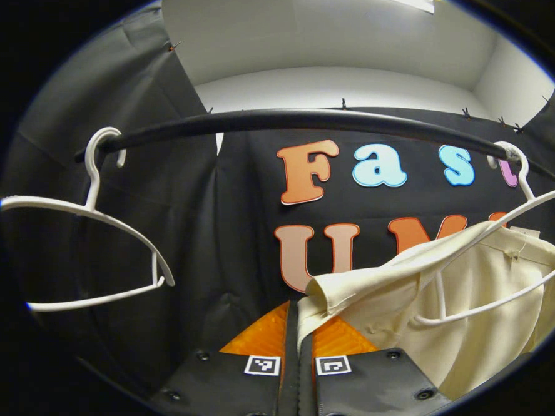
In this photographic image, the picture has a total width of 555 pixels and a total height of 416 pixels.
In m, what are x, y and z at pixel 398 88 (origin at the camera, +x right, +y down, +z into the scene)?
(1.008, -1.202, 1.205)

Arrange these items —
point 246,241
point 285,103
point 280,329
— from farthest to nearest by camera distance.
point 285,103, point 246,241, point 280,329

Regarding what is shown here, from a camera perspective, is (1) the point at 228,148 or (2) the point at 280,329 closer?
(2) the point at 280,329

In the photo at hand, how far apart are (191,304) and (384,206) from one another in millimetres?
826

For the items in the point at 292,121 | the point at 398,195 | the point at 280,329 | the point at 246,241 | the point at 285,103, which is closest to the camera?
the point at 280,329

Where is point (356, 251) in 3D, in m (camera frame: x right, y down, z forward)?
(0.284, 0.182, 0.670)

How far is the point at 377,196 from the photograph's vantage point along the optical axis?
0.704m

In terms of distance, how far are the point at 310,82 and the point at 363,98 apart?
0.508 metres

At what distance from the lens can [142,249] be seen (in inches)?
18.49

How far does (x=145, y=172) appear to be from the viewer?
0.507 meters

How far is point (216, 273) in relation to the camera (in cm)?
75.1

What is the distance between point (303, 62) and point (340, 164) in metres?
1.618

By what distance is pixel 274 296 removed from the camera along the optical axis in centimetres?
77.8

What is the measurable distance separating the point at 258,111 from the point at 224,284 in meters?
0.801

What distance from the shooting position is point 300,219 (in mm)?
784

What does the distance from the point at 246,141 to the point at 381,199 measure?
749mm

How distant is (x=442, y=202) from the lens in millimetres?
588

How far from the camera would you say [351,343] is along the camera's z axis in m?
0.075

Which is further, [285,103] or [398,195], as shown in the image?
[285,103]

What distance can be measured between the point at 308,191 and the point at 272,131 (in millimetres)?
467

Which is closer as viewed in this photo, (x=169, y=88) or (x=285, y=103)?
(x=169, y=88)

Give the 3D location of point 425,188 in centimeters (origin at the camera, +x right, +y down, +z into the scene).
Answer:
(58.8, -9.2, 63.8)

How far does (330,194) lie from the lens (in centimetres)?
77.6
